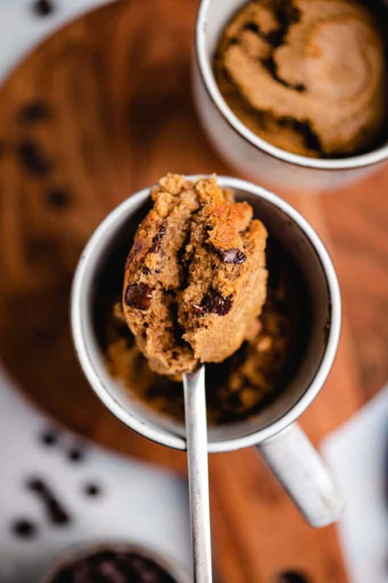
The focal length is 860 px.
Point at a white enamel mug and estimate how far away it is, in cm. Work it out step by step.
Location: (292, 397)
Edges: (115, 211), (342, 505)
Span in pixels = √((342 - 115)² + (505 - 211)²) = 371 px
Actual span ≈ 11.6 cm
Depth = focal length · actual span / span in pixels = 860 · 11.6 / 371 = 26.9 cm
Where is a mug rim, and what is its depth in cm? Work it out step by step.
Location: (166, 434)
Edges: (73, 333), (341, 317)
Span in pixels = √((341 - 73)² + (333 - 317)²) = 268 px
Actual span ≈ 8.3 cm
Depth = focal length · actual span / span in pixels = 860 · 8.3 / 268 = 26.6 cm
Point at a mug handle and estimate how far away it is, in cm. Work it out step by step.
Location: (303, 476)
Edges: (277, 434), (333, 521)
Span in pixels = √((333 - 277)² + (521 - 434)²) = 103 px
Actual span ≈ 3.2 cm
Depth = focal length · actual span / span in pixels = 860 · 3.2 / 103 = 26.7 cm
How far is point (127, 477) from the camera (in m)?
0.39
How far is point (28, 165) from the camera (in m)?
0.35
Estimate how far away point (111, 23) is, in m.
0.34
